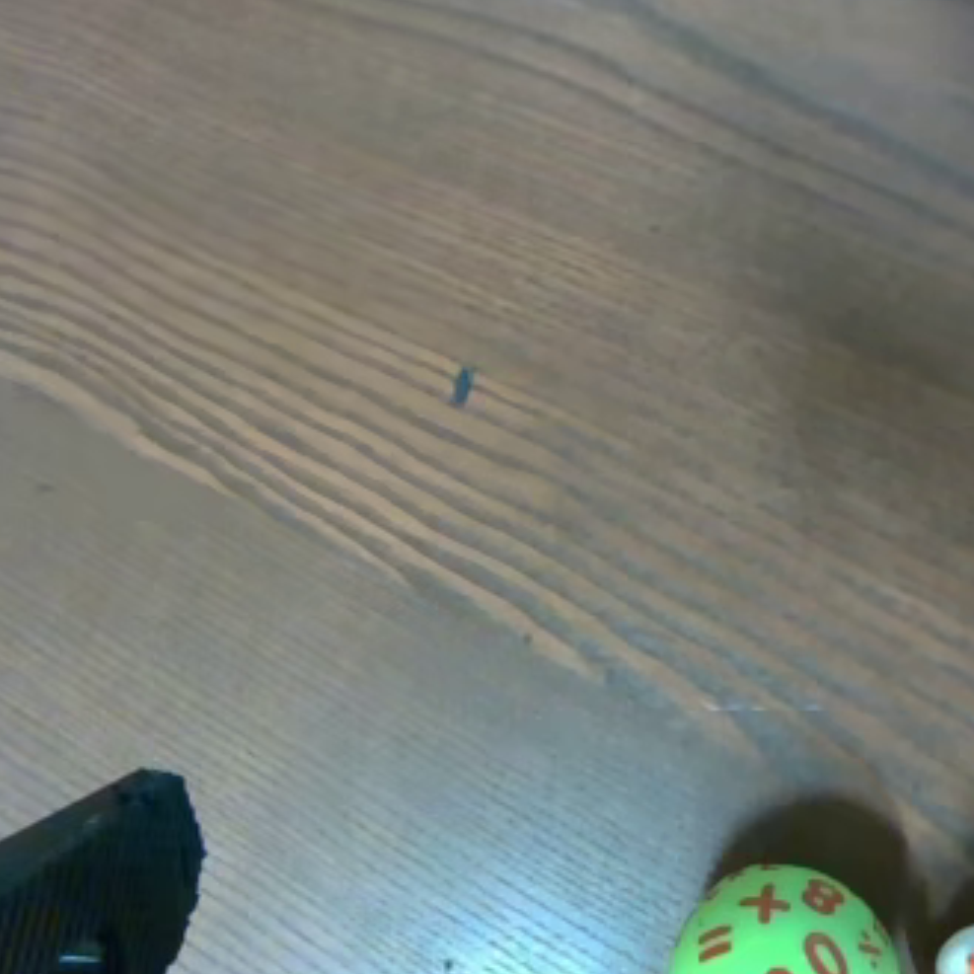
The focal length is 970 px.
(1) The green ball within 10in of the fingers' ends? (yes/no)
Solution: yes
